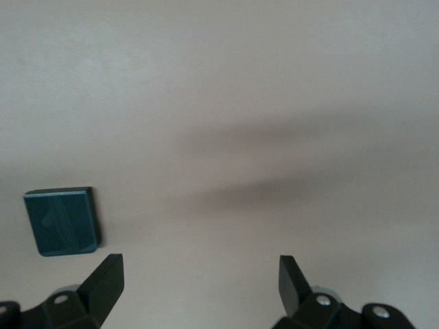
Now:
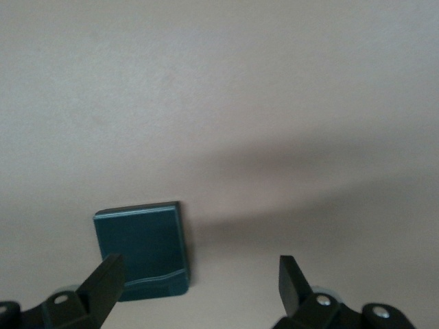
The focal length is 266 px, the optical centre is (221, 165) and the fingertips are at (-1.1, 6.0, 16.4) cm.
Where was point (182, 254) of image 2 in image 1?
[92, 227]
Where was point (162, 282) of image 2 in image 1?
[78, 245]
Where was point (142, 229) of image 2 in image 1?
[61, 206]
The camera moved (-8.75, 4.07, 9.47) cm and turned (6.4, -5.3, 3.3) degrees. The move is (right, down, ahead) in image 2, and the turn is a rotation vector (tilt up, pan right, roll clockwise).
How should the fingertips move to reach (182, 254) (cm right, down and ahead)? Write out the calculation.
In image 1: (92, 227)
Lens distortion: small
Without the rotation = (92, 227) rotated by (-6.4, 5.3, -3.3) degrees = (122, 263)
Parallax in x = 122 − 182 = -60 px
Pixels from centre = 122 − 221 = -99 px
Depth = (focal length × move right − pixels from centre × move ahead) ÷ parallax = (266 × (-8.75) − (-99) × 9.47) ÷ (-60) = (-2327.5 − (-937.53)) ÷ (-60) = -1389.97 ÷ (-60) = 23.2 cm
Right of the camera = (x − centre x) × depth ÷ focal length = (182 − 221) × 23.2 ÷ 266 = -3.4 cm
Down from the camera = (y − centre y) × depth ÷ focal length = (254 − 165) × 23.2 ÷ 266 = 7.8 cm
Offset = (right, down, depth) − fingertips = (-3.4, 7.8, 23.2) − (-1.1, 6.0, 16.4) = (-2.3, 1.8, 6.8) cm
If I closed now, would that point be between the fingertips? no
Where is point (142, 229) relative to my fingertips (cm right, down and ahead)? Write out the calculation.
In image 1: (61, 206)
Lens distortion: small
Without the rotation = (61, 206) rotated by (-6.4, 5.3, -3.3) degrees = (93, 243)
Parallax in x = 93 − 142 = -49 px
Pixels from centre = 93 − 221 = -128 px
Depth = (focal length × move right − pixels from centre × move ahead) ÷ parallax = (266 × (-8.75) − (-128) × 9.47) ÷ (-49) = (-2327.5 − (-1212.16)) ÷ (-49) = -1115.34 ÷ (-49) = 22.8 cm
Right of the camera = (x − centre x) × depth ÷ focal length = (142 − 221) × 22.8 ÷ 266 = -6.8 cm
Down from the camera = (y − centre y) × depth ÷ focal length = (229 − 165) × 22.8 ÷ 266 = 5.5 cm
Offset = (right, down, depth) − fingertips = (-6.8, 5.5, 22.8) − (-1.1, 6.0, 16.4) = (-5.7, -0.5, 6.4) cm
If I closed now, would that point be between the fingertips? no
